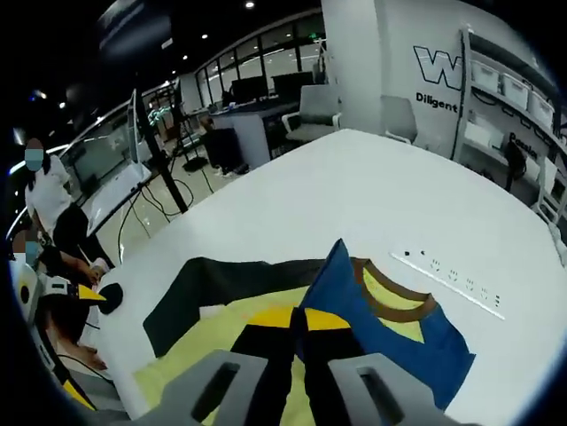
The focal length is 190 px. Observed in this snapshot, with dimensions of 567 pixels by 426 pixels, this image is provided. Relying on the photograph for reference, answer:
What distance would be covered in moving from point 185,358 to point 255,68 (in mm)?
4766

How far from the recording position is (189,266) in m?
0.299

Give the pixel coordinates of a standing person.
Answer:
[45, 200]

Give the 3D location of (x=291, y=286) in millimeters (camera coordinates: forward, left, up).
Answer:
(267, 4, -95)

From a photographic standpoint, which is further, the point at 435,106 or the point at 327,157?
the point at 435,106

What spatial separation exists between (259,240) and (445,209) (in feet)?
1.454

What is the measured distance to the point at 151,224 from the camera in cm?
180.9

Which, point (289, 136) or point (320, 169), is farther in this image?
point (289, 136)

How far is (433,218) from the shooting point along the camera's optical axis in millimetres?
331

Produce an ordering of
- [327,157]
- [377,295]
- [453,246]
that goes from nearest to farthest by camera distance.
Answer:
[377,295]
[453,246]
[327,157]

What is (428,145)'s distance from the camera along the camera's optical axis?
1.698 m

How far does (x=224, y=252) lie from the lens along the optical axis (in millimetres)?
333

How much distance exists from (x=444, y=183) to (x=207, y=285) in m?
0.664

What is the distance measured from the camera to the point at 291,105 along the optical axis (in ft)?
6.032

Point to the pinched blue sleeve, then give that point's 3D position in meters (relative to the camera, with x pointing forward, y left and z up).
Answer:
(389,333), at (0.190, -0.125, -0.146)

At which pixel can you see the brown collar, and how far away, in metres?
(393, 295), 0.230 metres

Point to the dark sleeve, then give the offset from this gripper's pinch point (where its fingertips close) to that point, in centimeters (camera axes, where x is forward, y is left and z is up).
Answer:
(221,282), offset (14.7, 12.7, -4.2)

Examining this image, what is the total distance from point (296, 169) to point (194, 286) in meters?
0.414

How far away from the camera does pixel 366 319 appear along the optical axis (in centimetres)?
20.7

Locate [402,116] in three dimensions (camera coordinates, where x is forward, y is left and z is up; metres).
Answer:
(1.326, -1.016, 0.983)

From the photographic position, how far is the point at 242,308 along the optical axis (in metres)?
0.245
